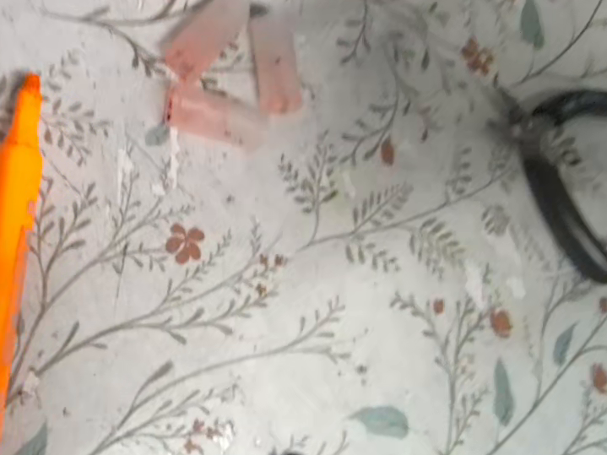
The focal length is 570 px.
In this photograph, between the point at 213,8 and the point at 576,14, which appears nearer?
the point at 213,8

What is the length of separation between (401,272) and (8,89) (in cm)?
16.2

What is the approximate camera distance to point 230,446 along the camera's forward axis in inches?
7.48

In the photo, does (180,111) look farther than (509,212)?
No

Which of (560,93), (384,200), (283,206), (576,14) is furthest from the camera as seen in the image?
(576,14)

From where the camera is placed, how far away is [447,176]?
0.884 feet

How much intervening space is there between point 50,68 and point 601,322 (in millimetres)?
259

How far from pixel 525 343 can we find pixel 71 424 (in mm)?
190

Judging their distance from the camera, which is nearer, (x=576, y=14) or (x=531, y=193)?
(x=531, y=193)

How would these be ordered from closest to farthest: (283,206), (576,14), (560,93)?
(283,206) → (560,93) → (576,14)

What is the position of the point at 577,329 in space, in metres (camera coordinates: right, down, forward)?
(0.109, 0.038, 0.296)

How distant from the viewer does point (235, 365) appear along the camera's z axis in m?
0.196

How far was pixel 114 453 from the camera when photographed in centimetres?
16.8

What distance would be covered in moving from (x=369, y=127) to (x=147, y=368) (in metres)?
0.131

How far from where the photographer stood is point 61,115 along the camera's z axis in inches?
6.79

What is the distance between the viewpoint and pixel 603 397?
29.6 cm

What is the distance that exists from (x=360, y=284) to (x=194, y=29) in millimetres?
109

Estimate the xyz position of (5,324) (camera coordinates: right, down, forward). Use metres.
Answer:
(-0.081, 0.026, 0.143)

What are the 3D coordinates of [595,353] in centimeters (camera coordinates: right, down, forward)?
(11.6, 4.8, 29.9)

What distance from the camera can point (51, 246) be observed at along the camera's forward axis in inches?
6.48

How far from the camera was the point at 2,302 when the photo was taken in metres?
0.142

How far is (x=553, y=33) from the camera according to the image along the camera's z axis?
13.12 inches
